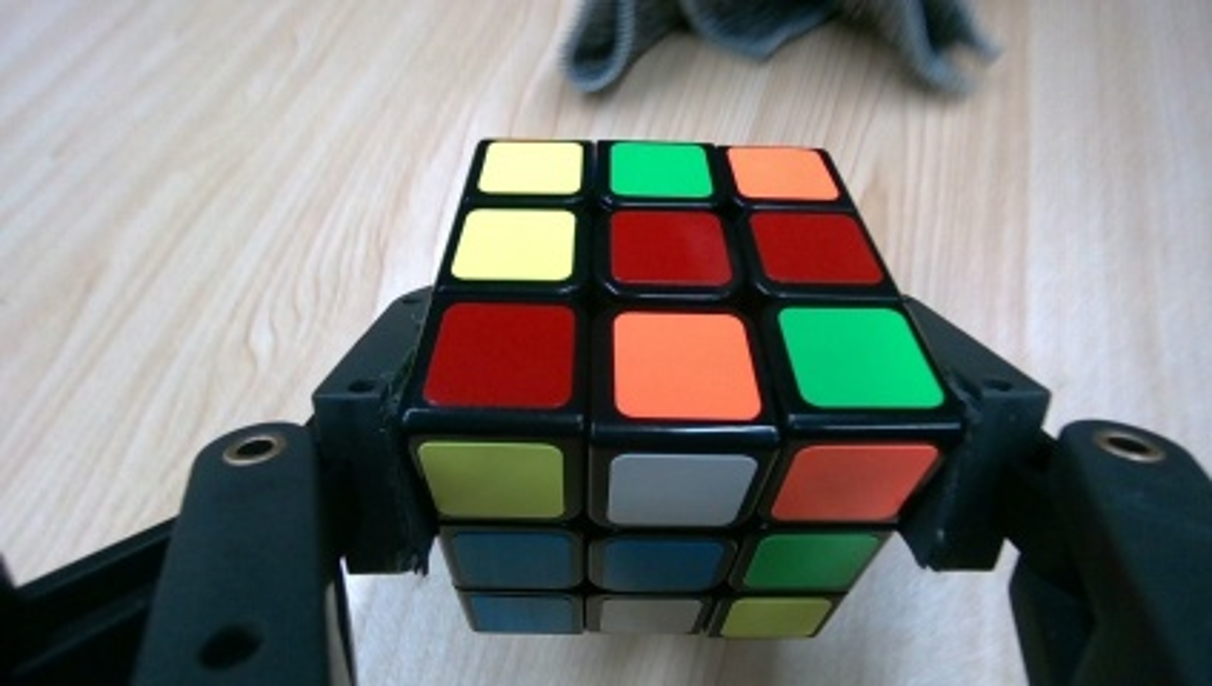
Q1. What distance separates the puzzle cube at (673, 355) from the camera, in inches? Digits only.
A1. 2.9

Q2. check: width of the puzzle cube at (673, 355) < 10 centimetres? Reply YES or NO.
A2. YES.

